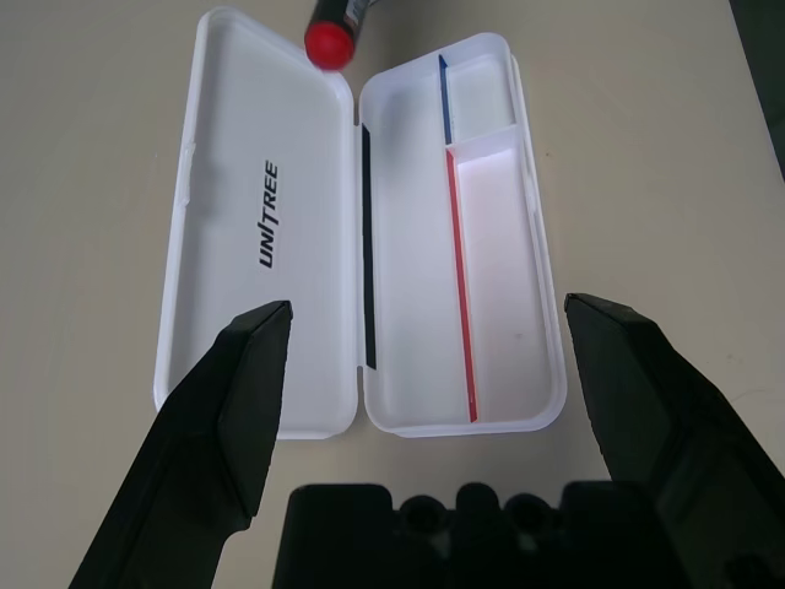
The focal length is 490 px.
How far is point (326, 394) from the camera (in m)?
0.206
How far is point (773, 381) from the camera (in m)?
0.164
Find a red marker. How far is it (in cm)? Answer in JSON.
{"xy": [336, 21], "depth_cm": 17.9}
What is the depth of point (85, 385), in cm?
30.6
